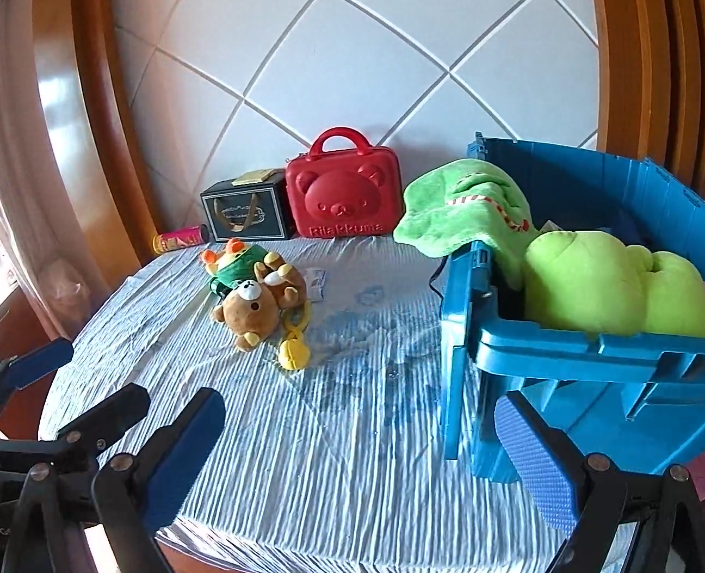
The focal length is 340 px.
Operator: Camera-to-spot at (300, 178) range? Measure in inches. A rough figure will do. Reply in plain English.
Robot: 33in or so.
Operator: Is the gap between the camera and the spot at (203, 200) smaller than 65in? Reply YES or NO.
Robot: YES
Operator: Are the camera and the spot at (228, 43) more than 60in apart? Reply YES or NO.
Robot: NO
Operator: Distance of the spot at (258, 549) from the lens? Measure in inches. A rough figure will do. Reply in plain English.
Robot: Around 14in.
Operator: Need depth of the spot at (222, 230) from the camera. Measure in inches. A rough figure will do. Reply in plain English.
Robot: That's 40in.
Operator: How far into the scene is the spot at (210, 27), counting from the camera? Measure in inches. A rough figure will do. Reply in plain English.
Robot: 29in.
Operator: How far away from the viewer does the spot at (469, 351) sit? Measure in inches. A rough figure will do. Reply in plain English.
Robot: Estimated at 8in.
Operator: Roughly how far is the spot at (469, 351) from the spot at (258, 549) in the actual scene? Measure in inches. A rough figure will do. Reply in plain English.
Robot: It's about 16in.
